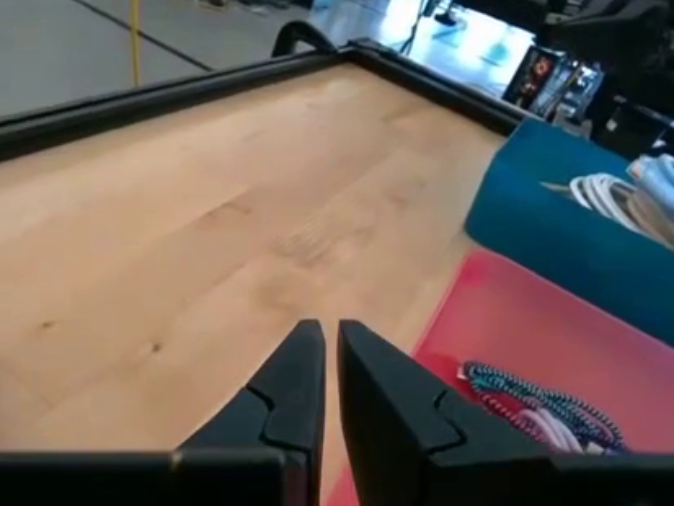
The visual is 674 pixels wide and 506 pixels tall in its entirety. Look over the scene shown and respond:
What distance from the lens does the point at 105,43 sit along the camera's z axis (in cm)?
268.5

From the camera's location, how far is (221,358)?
0.257 metres

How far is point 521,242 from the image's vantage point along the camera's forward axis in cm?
42.9

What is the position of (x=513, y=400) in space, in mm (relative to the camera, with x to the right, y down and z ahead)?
(89, 76, 283)

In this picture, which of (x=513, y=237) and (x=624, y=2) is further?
(x=624, y=2)

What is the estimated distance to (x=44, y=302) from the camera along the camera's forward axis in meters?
0.242

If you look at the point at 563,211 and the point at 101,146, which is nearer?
the point at 101,146

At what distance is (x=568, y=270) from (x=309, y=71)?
389 mm

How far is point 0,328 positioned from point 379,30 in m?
4.500

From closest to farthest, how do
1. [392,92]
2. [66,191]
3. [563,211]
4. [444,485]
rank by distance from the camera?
[444,485] → [66,191] → [563,211] → [392,92]

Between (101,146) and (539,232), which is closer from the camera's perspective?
(101,146)

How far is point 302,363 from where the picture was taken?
8.5 cm

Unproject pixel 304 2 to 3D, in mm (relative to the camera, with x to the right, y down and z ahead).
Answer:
(-291, -2190, 4567)

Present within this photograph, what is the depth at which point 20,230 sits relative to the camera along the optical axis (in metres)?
0.271

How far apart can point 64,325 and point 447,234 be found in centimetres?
30.2

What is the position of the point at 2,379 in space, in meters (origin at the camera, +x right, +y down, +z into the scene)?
(-0.139, 0.053, 0.205)

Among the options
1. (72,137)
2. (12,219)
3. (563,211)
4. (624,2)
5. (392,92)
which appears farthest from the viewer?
(392,92)

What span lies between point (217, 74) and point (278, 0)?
443.6 centimetres

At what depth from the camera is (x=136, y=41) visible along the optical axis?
2.621 m

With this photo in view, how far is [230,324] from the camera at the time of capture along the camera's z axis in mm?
277

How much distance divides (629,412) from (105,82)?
2518 mm

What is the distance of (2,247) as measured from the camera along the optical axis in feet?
0.849

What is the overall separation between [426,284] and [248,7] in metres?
4.308
